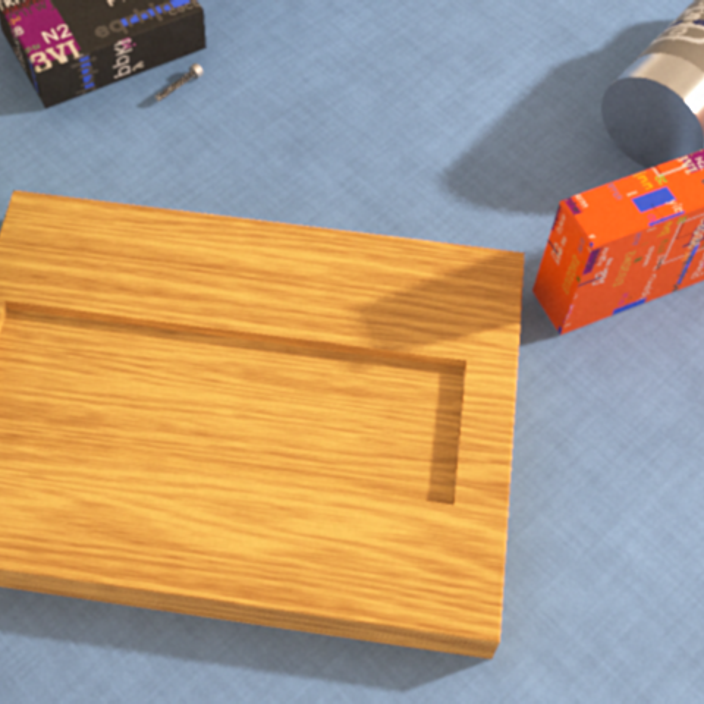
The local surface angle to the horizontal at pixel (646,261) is 90°.
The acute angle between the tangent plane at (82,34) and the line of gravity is 90°.
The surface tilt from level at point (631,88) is 90°.
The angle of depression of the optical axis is 59°.
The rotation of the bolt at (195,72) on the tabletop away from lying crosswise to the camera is 46°.
